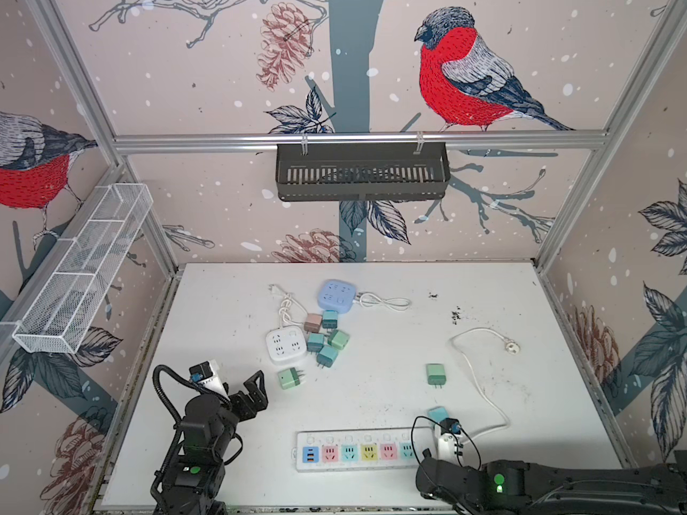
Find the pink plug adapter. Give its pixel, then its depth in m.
(313, 320), 1.079 m
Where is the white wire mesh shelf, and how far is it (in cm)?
(59, 317), 71.9 cm
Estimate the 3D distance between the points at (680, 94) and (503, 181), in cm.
38.4
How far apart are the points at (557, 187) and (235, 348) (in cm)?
98.4
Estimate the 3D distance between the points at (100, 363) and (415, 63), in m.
0.997
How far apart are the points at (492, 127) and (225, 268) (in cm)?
85.7
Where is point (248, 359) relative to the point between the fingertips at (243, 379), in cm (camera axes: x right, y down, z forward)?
-2.8, -1.7, 16.8
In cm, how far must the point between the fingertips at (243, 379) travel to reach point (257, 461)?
18.4
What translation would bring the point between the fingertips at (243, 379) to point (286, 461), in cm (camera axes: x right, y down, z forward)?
9.4, 17.9, -0.7
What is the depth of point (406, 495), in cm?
81.4
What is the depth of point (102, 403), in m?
0.926
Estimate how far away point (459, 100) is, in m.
0.903
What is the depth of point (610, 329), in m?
0.955
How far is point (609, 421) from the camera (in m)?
0.957
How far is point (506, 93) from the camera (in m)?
0.890
